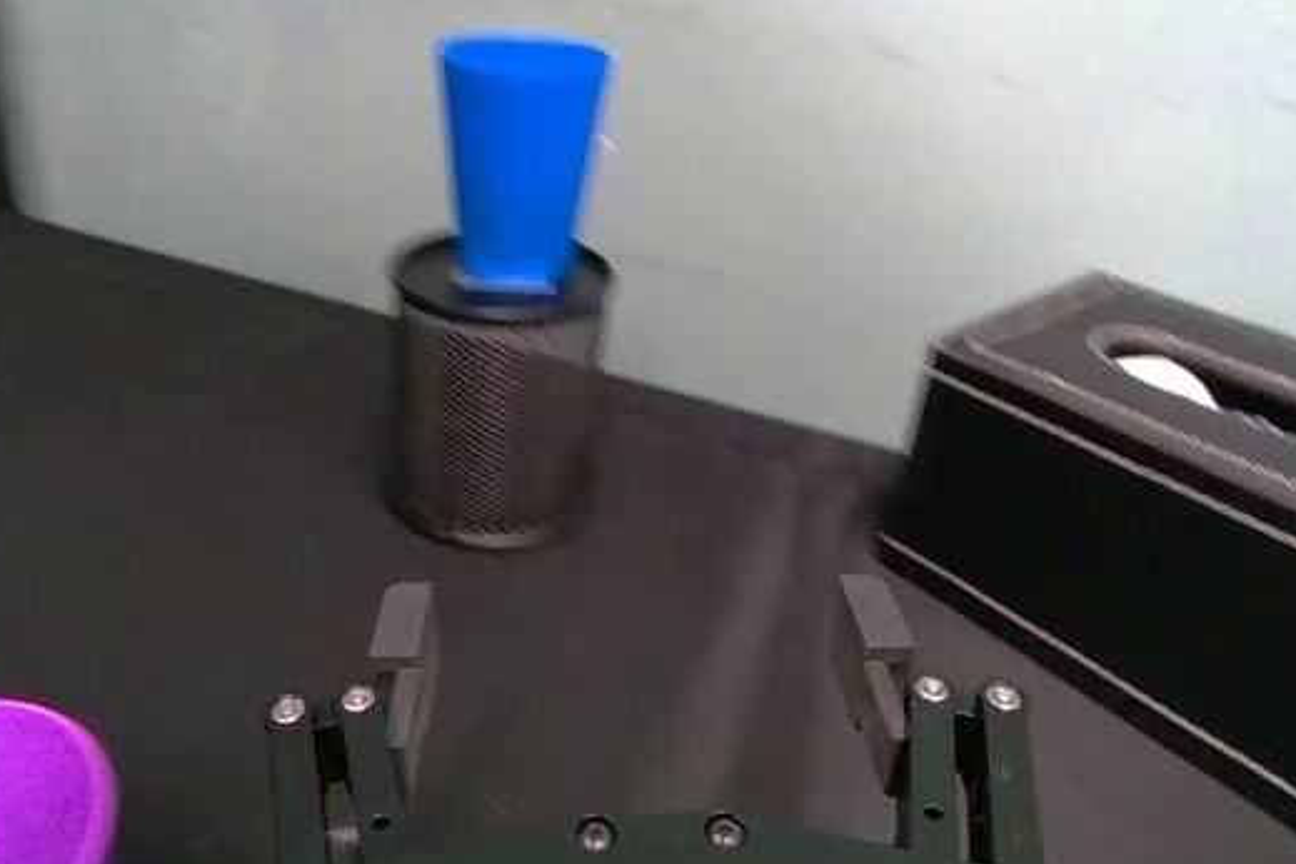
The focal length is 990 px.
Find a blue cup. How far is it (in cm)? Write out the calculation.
Location: (523, 96)
Endpoints: (450, 163), (585, 163)
Size in pixels = 585 - 450 = 135 px
True size ≈ 4.8 cm
Distance = focal length × true size / size in pixels = 990 × 4.8 / 135 = 35.2 cm
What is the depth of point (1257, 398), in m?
0.339
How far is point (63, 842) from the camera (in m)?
0.194
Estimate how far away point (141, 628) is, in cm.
32.3
